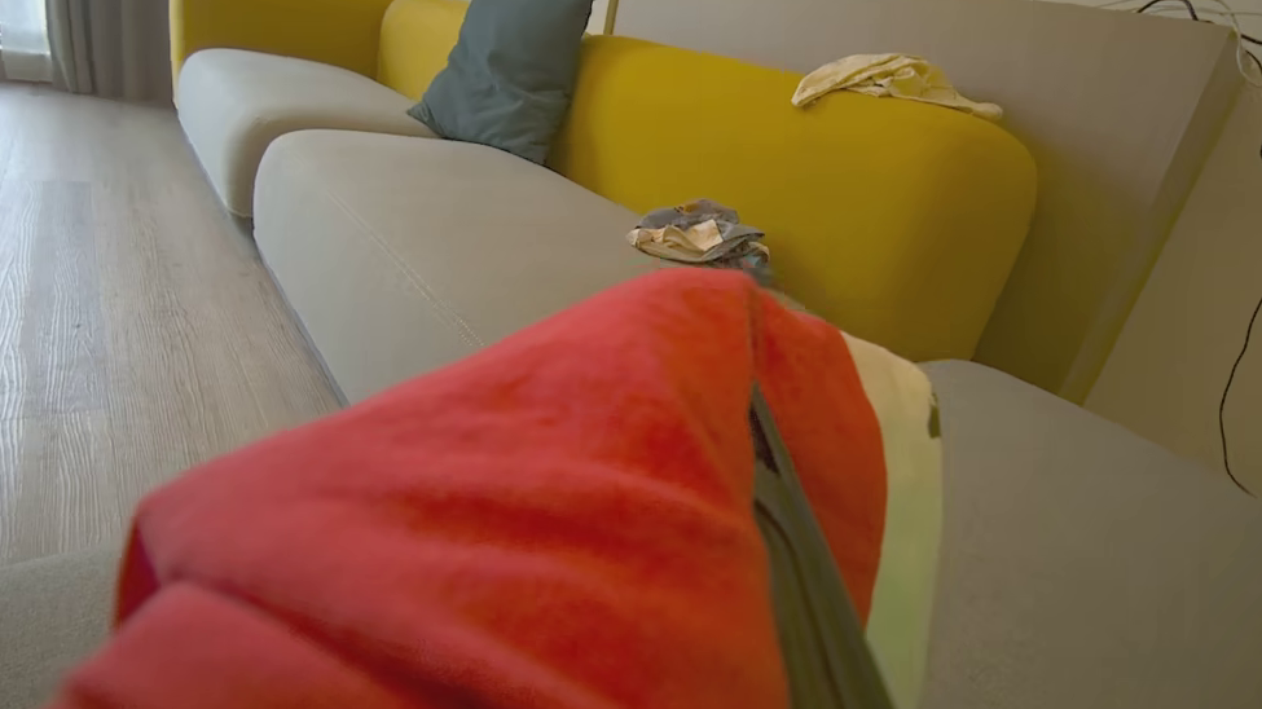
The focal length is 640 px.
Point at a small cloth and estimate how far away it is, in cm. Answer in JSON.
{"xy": [693, 234], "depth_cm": 91.2}
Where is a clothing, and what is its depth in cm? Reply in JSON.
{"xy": [883, 75], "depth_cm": 102.7}
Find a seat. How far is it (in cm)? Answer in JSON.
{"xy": [255, 95], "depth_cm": 140.5}
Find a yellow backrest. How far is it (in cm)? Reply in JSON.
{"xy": [883, 185], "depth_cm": 91.0}
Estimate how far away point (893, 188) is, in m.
0.899
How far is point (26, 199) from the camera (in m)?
1.417
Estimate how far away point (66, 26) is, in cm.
228.4
